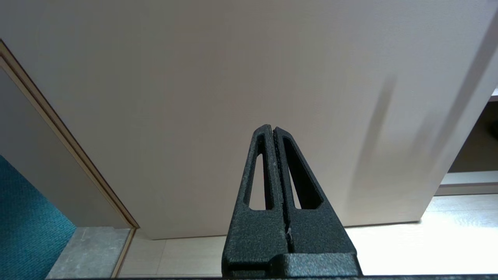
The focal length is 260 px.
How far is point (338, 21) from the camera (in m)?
0.44
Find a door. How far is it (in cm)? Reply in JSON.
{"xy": [233, 97], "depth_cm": 53.6}
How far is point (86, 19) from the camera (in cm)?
43.7
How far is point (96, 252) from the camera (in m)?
0.88
